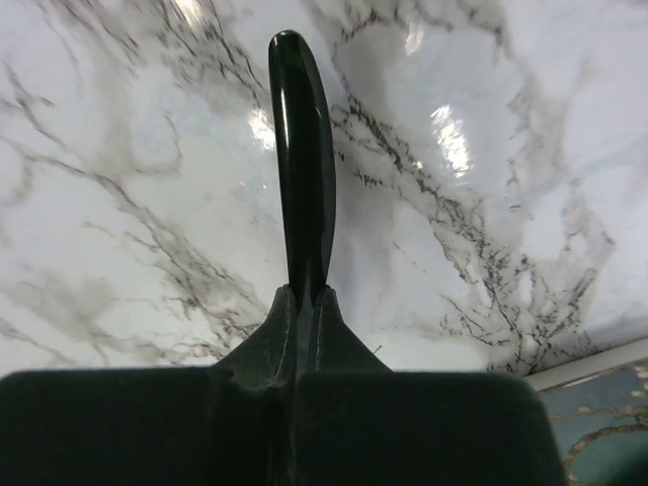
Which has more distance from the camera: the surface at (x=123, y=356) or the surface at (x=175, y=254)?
the surface at (x=123, y=356)
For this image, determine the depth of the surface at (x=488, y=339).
19.5 centimeters
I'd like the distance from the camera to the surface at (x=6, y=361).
23.7 centimeters
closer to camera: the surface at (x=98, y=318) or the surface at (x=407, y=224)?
the surface at (x=407, y=224)
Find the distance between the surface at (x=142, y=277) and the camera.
19.2 centimeters
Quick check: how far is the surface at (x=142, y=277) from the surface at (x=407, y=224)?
12.9 centimeters
